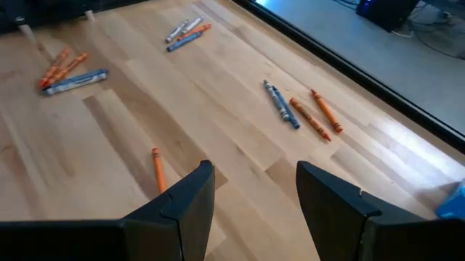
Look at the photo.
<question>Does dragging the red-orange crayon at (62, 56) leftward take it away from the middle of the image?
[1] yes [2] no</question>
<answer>[1] yes</answer>
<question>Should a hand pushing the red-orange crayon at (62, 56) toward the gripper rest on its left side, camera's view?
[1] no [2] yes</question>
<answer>[2] yes</answer>
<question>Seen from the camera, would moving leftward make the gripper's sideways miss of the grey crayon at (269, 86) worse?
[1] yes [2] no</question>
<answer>[1] yes</answer>
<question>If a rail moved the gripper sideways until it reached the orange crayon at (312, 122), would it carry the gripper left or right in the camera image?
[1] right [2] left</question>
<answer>[1] right</answer>
